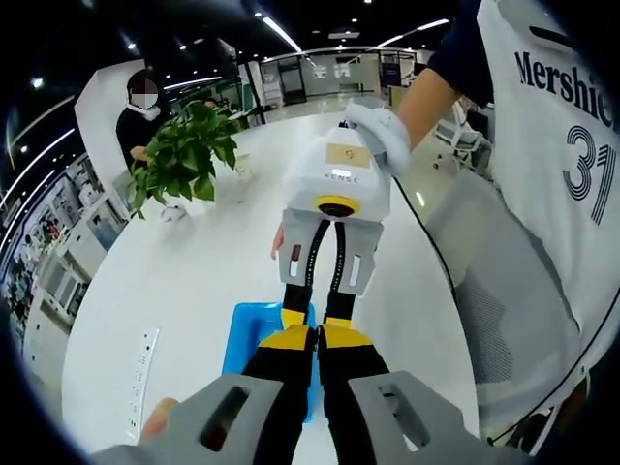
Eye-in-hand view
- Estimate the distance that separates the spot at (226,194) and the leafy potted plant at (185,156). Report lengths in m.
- 0.275 m
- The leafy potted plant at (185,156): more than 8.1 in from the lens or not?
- yes
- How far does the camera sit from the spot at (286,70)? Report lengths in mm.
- 4656 mm
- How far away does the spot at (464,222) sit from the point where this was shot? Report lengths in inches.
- 12.5 in
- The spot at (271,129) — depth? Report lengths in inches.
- 51.2 in
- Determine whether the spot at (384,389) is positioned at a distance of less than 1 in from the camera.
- no
